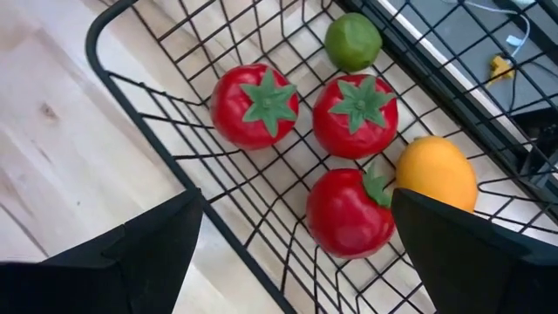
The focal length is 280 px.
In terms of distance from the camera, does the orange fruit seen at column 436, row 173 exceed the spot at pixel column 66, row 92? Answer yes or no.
No.
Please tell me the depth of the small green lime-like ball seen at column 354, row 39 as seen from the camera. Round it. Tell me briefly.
Close to 24 centimeters.
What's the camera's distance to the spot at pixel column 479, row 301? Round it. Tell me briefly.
7 centimeters.
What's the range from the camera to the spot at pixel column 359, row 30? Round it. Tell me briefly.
Looks like 24 centimeters.
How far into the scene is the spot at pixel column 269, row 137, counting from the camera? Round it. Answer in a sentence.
Its depth is about 21 centimeters.
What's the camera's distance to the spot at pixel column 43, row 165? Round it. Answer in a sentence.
I'd estimate 25 centimeters.
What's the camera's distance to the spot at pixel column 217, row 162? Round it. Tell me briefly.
Roughly 26 centimeters.
